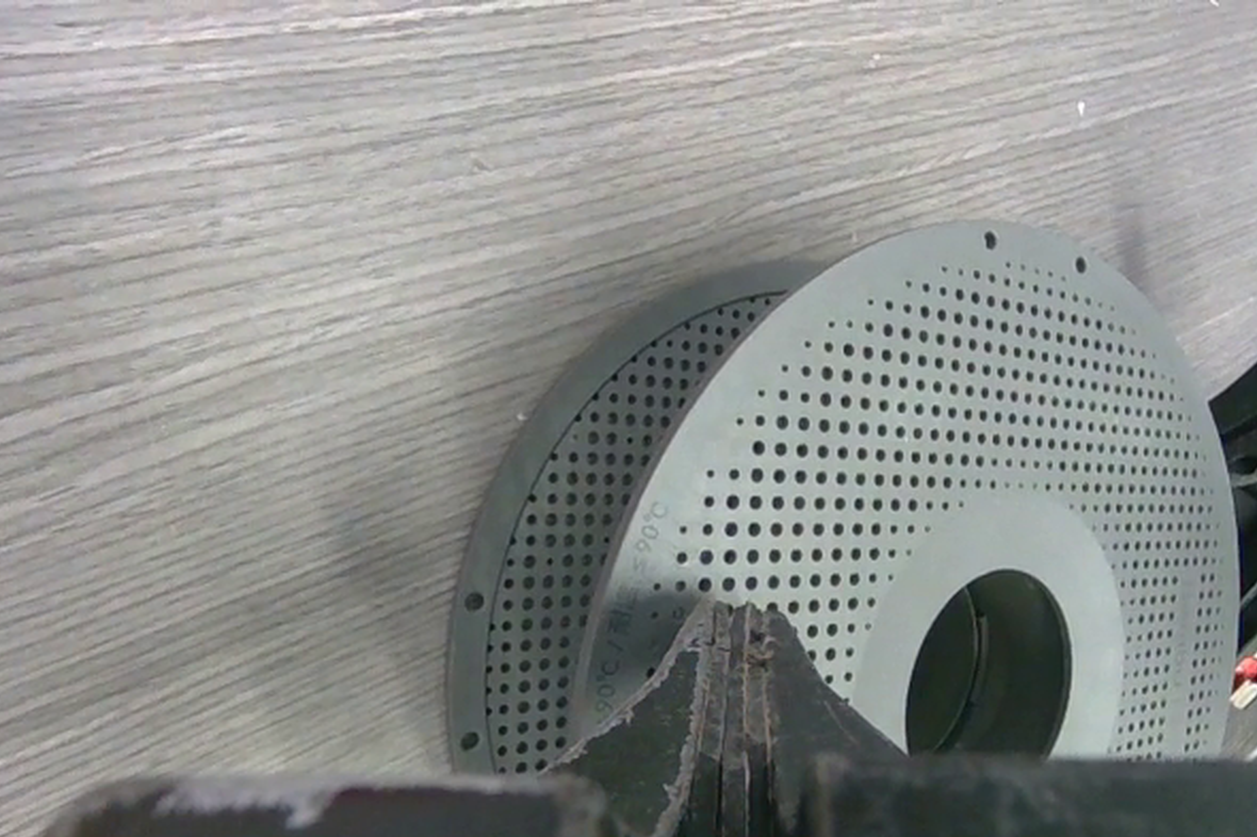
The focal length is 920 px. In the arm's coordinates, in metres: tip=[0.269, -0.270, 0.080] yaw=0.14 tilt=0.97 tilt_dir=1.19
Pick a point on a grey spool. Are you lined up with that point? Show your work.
Grey spool: pixel (942, 435)
Going straight down, the gripper lands at: (567, 580)
Error right in the image ≈ 0.047 m
Error up in the image ≈ 0.031 m
Image right, in the arm's axes = (cos(yaw), sin(yaw)) = (cos(0.14), sin(0.14)) = (0.990, 0.140)
Image up, in the arm's axes = (-sin(yaw), cos(yaw)) = (-0.140, 0.990)
Move = error right × image right + error up × image up = 0.047 × (0.990, 0.140) + 0.031 × (-0.140, 0.990) = (0.042, 0.037) m
New position = tip + move = (0.269, -0.270) + (0.042, 0.037) = (0.311, -0.233) m
Length of the move = √(0.042² + 0.037²) = 0.056 m
Lined up (within 0.02 m)? 0.056 ≥ 0.02, so no
